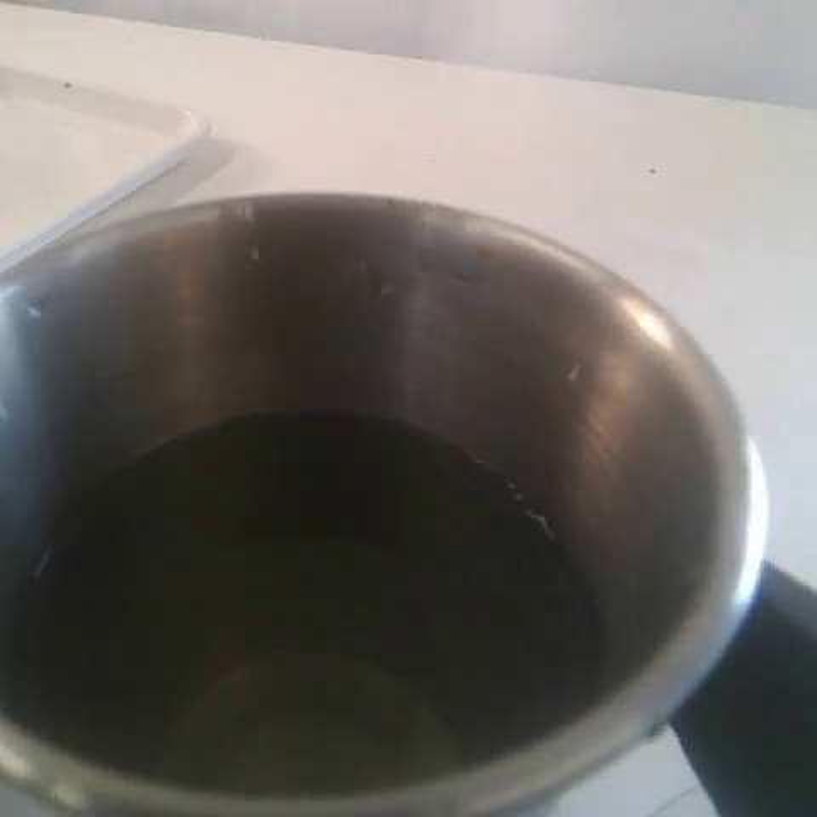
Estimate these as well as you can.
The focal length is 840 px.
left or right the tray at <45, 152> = left
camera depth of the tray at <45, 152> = 44.0 cm
